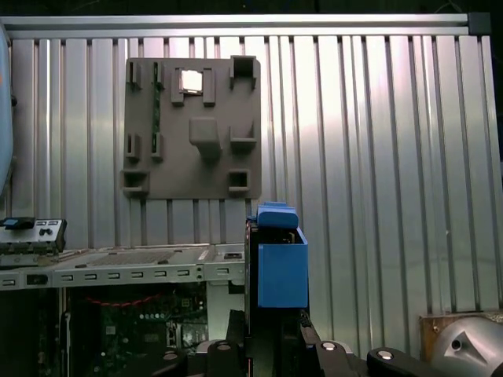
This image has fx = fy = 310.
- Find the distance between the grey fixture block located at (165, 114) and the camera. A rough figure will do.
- 47 cm
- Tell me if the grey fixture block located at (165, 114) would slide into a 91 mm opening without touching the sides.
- no
